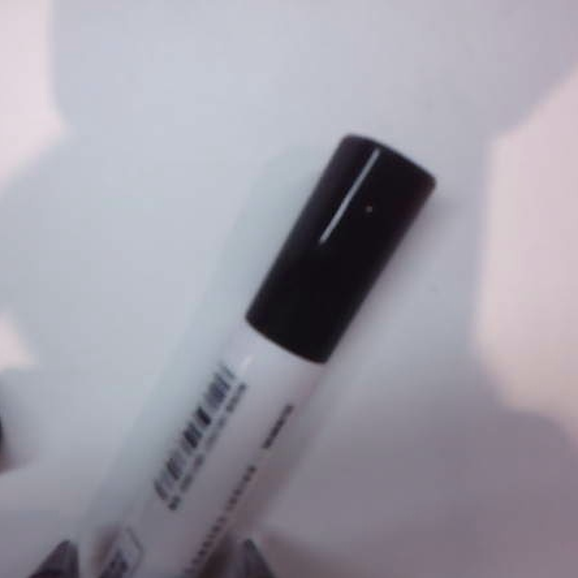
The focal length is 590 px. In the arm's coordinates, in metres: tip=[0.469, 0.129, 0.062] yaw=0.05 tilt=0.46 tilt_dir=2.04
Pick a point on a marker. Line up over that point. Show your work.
Marker: at (369, 194)
Where the gripper would land: (157, 541)
Gap right in the picture ≈ 0.030 m
Gap up in the picture ≈ 0.055 m
Picture right, in the arm's axes = (cos(yaw), sin(yaw)) = (cos(0.05), sin(0.05)) = (0.999, 0.050)
Picture up, in the arm's axes = (-sin(yaw), cos(yaw)) = (-0.050, 0.999)
Move = gap right × picture right + gap up × picture up = 0.030 × (0.999, 0.050) + 0.055 × (-0.050, 0.999) = (0.027, 0.056) m
New position = tip + move = (0.469, 0.129) + (0.027, 0.056) = (0.496, 0.185) m
Length of the move = √(0.027² + 0.056²) = 0.062 m
Lined up to begin with (within 0.02 m)? 0.062 ≥ 0.02, so no
